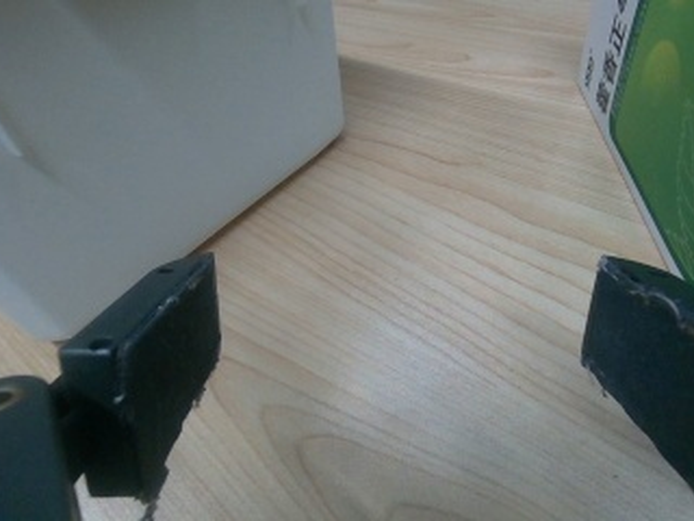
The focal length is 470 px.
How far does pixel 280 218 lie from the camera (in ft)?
0.65

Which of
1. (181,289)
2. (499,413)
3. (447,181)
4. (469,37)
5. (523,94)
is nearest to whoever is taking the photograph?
(181,289)

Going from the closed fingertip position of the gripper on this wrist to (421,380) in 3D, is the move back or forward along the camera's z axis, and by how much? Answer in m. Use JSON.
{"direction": "forward", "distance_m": 0.026}

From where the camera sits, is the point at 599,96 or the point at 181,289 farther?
the point at 599,96

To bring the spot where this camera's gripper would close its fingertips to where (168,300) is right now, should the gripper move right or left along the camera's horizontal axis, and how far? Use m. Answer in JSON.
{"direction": "left", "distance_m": 0.039}

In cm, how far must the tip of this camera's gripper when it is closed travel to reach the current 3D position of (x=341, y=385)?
4.2

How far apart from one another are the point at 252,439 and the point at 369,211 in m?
0.10

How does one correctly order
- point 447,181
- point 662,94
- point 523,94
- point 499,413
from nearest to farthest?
point 499,413 < point 662,94 < point 447,181 < point 523,94

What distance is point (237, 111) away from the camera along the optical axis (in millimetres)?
173

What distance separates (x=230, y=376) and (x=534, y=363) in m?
0.09

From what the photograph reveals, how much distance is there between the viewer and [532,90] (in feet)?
0.79

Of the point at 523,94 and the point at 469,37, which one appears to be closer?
the point at 523,94

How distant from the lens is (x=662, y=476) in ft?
0.37

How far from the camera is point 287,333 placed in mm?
156

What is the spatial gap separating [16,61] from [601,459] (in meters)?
0.17

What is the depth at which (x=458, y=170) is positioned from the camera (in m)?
0.20

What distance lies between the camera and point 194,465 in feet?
0.43

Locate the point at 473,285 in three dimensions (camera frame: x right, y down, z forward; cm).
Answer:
(4.3, 0.8, 15.9)

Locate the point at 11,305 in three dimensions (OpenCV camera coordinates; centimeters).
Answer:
(-10.6, 1.4, 15.0)

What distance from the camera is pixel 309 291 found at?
0.17 metres

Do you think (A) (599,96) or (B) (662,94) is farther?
(A) (599,96)

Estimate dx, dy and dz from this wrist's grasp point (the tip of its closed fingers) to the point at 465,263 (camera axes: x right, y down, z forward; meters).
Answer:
(0.031, -0.007, 0.054)

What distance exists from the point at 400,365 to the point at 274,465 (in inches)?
1.79

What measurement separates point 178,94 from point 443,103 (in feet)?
0.46

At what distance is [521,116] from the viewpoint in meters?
0.23

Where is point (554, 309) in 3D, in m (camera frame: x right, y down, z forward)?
(0.066, 0.016, 0.149)

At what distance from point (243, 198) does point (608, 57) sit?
0.534 ft
